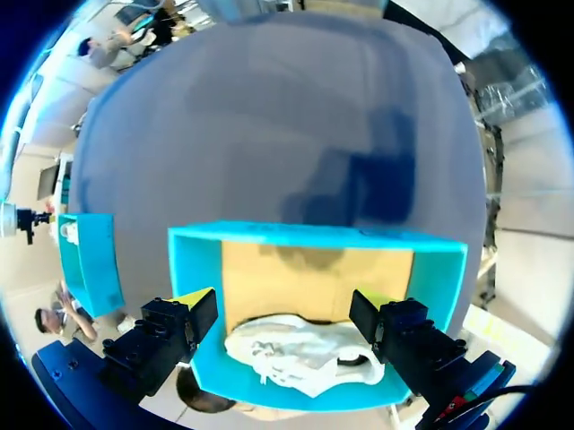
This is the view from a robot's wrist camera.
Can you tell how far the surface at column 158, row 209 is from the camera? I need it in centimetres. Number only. 36.4
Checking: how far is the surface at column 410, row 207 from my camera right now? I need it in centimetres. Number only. 28.8
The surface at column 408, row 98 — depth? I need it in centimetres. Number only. 27.5
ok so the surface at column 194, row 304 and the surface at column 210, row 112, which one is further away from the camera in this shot surface at column 210, row 112
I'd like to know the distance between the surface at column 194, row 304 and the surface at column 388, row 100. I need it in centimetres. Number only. 43.1
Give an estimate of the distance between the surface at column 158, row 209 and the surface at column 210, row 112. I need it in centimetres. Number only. 24.5
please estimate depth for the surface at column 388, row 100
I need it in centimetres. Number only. 28.4
